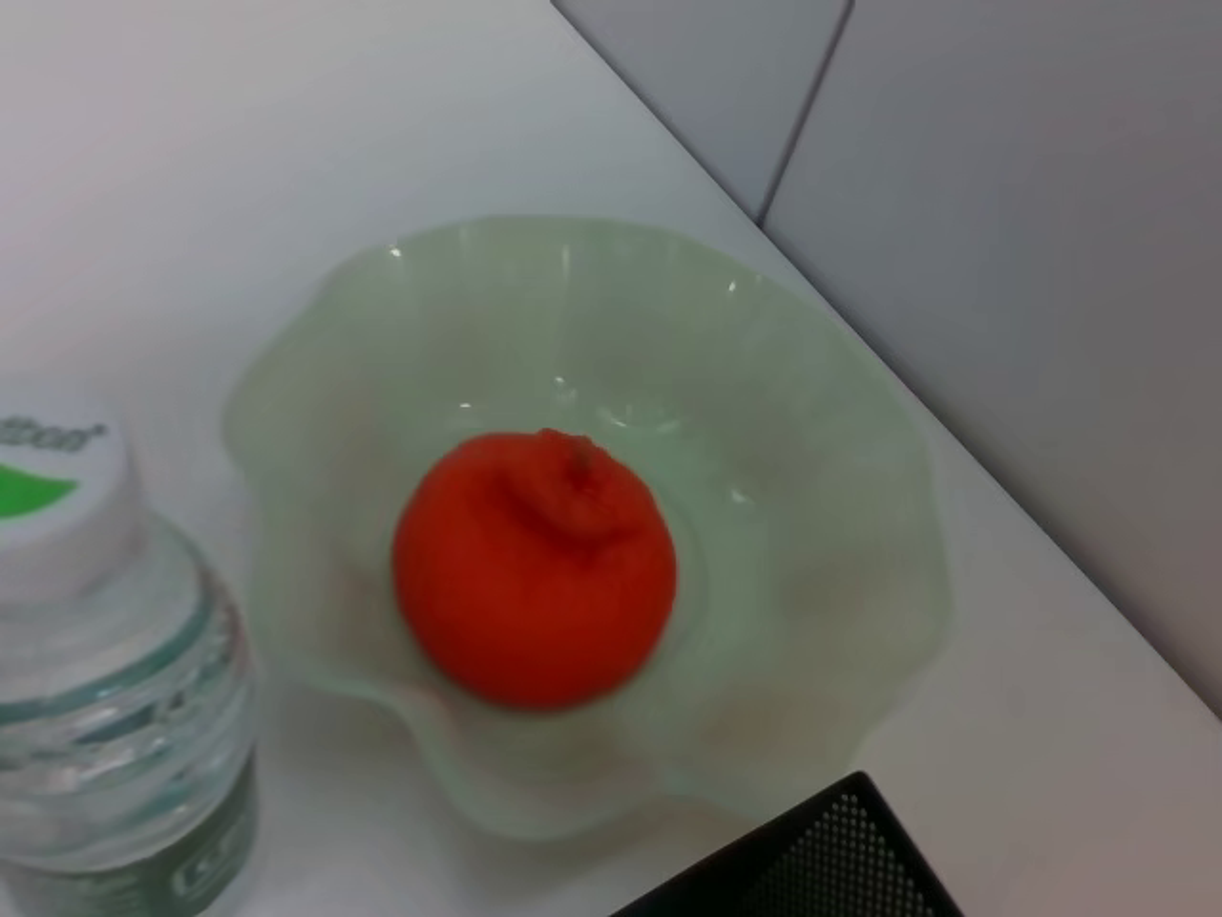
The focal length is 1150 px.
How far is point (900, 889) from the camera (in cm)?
23.9
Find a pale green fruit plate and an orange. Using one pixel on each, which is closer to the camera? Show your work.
Pale green fruit plate: at (823, 438), depth ≈ 41.0 cm
Orange: at (535, 570), depth ≈ 32.6 cm
Comparison: 32.6 < 41.0
Closer to the camera: orange
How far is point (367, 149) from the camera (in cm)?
49.8
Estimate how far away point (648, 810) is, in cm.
34.6
